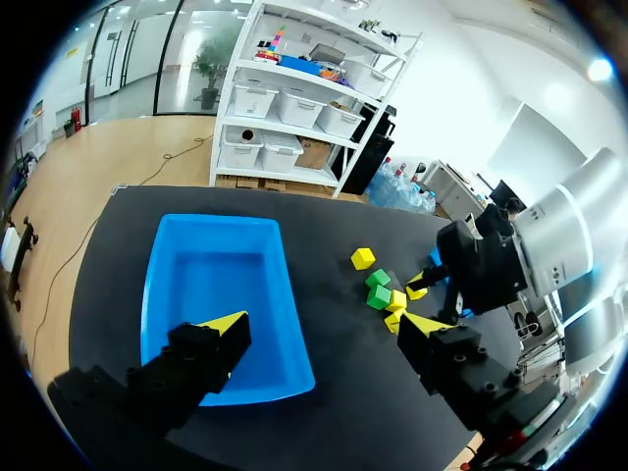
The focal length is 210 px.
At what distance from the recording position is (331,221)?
46.5 cm

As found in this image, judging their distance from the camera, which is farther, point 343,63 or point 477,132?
point 477,132

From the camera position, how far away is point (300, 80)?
1366 millimetres

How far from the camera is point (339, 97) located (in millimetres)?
1569

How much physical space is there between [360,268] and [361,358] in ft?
0.568

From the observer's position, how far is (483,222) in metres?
1.417

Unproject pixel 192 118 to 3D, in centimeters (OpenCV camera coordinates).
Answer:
(-173.6, -161.6, 198.1)

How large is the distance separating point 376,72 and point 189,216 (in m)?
1.534

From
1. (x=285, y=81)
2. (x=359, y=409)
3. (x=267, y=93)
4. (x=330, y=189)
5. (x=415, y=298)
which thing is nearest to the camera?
(x=359, y=409)

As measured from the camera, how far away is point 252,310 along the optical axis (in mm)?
261

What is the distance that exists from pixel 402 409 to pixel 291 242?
1.166ft

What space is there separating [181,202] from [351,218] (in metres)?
0.389

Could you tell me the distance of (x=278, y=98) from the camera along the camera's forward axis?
4.208 feet

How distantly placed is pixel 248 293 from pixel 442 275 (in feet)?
0.953

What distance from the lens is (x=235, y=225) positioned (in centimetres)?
26.6

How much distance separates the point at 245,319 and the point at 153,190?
0.395 meters

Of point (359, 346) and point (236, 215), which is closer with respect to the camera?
point (359, 346)

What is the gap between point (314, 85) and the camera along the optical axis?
4.699ft

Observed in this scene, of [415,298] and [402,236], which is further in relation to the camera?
[402,236]

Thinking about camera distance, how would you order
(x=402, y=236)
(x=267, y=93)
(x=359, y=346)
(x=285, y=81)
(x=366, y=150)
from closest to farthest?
(x=359, y=346), (x=402, y=236), (x=267, y=93), (x=285, y=81), (x=366, y=150)

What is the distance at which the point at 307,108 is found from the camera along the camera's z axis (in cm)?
122.5

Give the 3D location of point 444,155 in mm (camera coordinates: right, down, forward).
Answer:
(1653, -1151, 2298)

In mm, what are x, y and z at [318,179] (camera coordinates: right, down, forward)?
(-46, -533, 1757)
